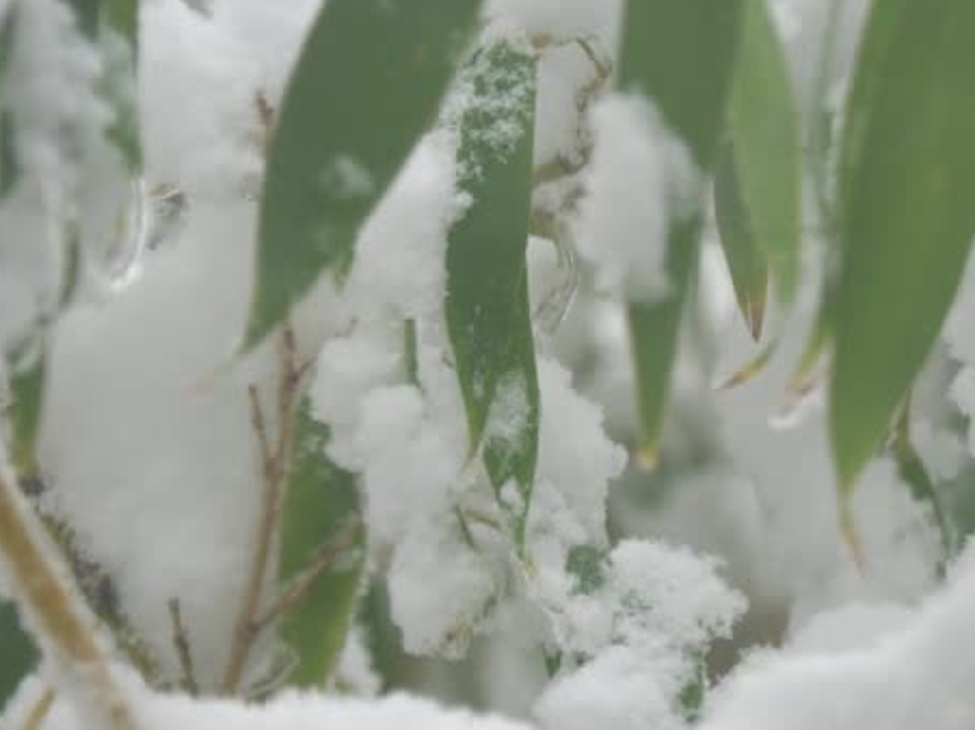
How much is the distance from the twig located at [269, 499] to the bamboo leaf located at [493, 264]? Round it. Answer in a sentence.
I'd say 7 cm.

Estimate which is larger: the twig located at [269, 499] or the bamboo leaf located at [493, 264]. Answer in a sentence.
The bamboo leaf is the larger one.

